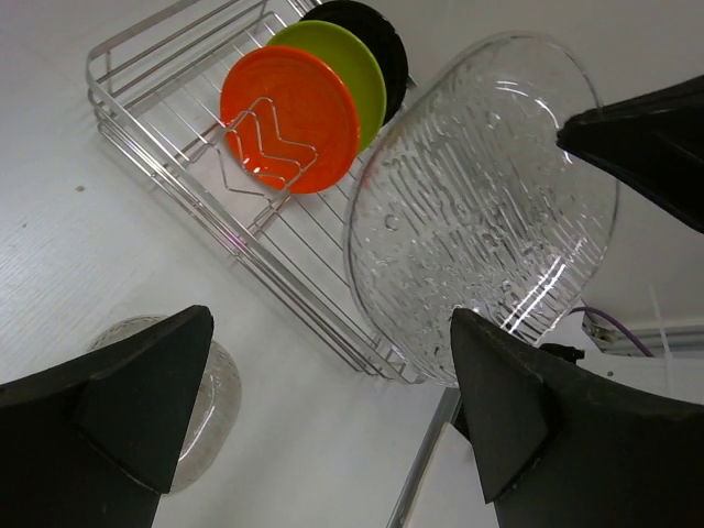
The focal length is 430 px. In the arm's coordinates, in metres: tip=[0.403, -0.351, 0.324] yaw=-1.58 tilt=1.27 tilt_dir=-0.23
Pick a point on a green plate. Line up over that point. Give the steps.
Green plate: at (331, 43)
Where the gripper would land: (144, 373)
Offset right in the image ≈ 0.105 m
Offset up in the image ≈ 0.324 m
Image right, in the arm's axes = (cos(yaw), sin(yaw)) = (cos(-1.58), sin(-1.58)) = (-0.009, -1.000)
Image up, in the arm's axes = (-sin(yaw), cos(yaw)) = (1.000, -0.009)
Move = offset right × image right + offset up × image up = 0.105 × (-0.009, -1.000) + 0.324 × (1.000, -0.009) = (0.323, -0.108) m
New position = tip + move = (0.403, -0.351) + (0.323, -0.108) = (0.726, -0.459) m
Distance to move = √(0.323² + (-0.108)²) = 0.341 m
Lined up already (within 0.02 m)? 0.341 ≥ 0.02, so no
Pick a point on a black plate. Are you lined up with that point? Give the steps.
Black plate: at (363, 21)
Where the gripper would land: (144, 373)
Offset right in the image ≈ 0.139 m
Offset up in the image ≈ 0.366 m
Image right, in the arm's axes = (cos(yaw), sin(yaw)) = (cos(-1.58), sin(-1.58)) = (-0.009, -1.000)
Image up, in the arm's axes = (-sin(yaw), cos(yaw)) = (1.000, -0.009)
Move = offset right × image right + offset up × image up = 0.139 × (-0.009, -1.000) + 0.366 × (1.000, -0.009) = (0.365, -0.142) m
New position = tip + move = (0.403, -0.351) + (0.365, -0.142) = (0.768, -0.493) m
Distance to move = √(0.365² + (-0.142)²) = 0.392 m
Lined up (within 0.02 m)? 0.392 ≥ 0.02, so no
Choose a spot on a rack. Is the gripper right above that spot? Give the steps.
Rack: at (155, 77)
Where the gripper would land: (144, 373)
Offset right in the image ≈ -0.035 m (measured parallel to the ground, though from here the point appears right of the landing spot)
Offset up in the image ≈ 0.300 m
Image right, in the arm's axes = (cos(yaw), sin(yaw)) = (cos(-1.58), sin(-1.58)) = (-0.009, -1.000)
Image up, in the arm's axes = (-sin(yaw), cos(yaw)) = (1.000, -0.009)
Move = offset right × image right + offset up × image up = -0.035 × (-0.009, -1.000) + 0.300 × (1.000, -0.009) = (0.300, 0.032) m
New position = tip + move = (0.403, -0.351) + (0.300, 0.032) = (0.703, -0.319) m
Distance to move = √(0.300² + 0.032²) = 0.302 m
Lined up (within 0.02 m)? 0.302 ≥ 0.02, so no
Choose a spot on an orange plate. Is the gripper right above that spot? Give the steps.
Orange plate: at (316, 114)
Where the gripper would land: (144, 373)
Offset right in the image ≈ 0.100 m
Offset up in the image ≈ 0.244 m
Image right, in the arm's axes = (cos(yaw), sin(yaw)) = (cos(-1.58), sin(-1.58)) = (-0.009, -1.000)
Image up, in the arm's axes = (-sin(yaw), cos(yaw)) = (1.000, -0.009)
Move = offset right × image right + offset up × image up = 0.100 × (-0.009, -1.000) + 0.244 × (1.000, -0.009) = (0.243, -0.102) m
New position = tip + move = (0.403, -0.351) + (0.243, -0.102) = (0.646, -0.453) m
Distance to move = √(0.243² + (-0.102)²) = 0.264 m
Lined up (within 0.02 m)? 0.264 ≥ 0.02, so no
